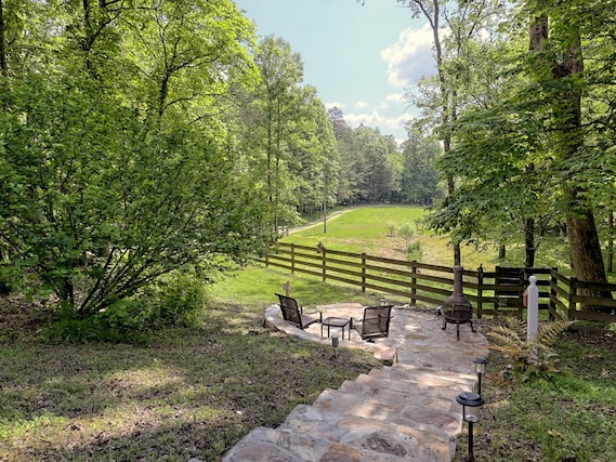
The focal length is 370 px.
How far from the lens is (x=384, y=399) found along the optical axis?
3.68 meters

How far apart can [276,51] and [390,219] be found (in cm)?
2578

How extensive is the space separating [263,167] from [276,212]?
315 cm

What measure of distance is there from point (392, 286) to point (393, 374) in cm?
1002

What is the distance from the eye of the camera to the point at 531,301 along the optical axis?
14.9ft

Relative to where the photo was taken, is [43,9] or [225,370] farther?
[43,9]

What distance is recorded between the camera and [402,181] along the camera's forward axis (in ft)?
209

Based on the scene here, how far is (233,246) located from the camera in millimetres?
5966

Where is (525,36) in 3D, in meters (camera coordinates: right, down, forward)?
(5.23, -4.68, 8.73)

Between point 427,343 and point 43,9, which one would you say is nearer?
point 427,343

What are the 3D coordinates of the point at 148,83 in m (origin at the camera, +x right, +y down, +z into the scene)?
(-4.21, -3.91, 10.07)

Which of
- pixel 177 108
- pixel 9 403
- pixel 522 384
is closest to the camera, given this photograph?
pixel 9 403

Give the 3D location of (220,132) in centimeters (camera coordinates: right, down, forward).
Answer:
(-278, -314, 1198)

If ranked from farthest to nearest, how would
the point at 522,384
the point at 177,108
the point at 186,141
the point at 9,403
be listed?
1. the point at 177,108
2. the point at 186,141
3. the point at 522,384
4. the point at 9,403

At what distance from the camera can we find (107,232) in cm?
473

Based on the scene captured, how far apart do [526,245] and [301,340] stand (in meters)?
7.12

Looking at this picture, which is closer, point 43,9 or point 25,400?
point 25,400

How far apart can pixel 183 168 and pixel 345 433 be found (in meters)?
4.42

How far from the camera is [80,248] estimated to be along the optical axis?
473 cm

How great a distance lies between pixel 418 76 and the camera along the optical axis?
13080 mm

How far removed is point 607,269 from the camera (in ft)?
45.6

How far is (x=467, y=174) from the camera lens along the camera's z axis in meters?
6.14

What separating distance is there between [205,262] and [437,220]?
3.92 meters
